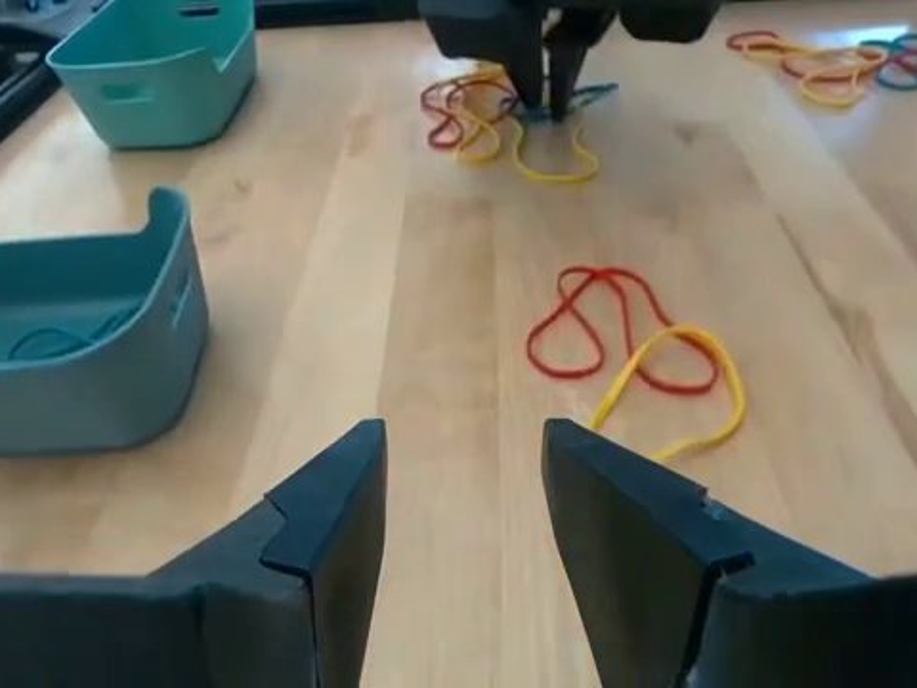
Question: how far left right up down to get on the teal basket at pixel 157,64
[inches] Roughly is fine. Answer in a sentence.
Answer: To line the gripper up with the teal basket at pixel 157,64, it should move 6 inches left and 4 inches up.

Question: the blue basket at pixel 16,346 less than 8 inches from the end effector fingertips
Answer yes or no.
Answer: no

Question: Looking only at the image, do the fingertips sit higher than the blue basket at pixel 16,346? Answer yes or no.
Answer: No.

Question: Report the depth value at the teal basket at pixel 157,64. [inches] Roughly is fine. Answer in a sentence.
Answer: The range from the camera to the teal basket at pixel 157,64 is 14 inches.

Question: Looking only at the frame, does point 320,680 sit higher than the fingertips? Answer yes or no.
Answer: No.

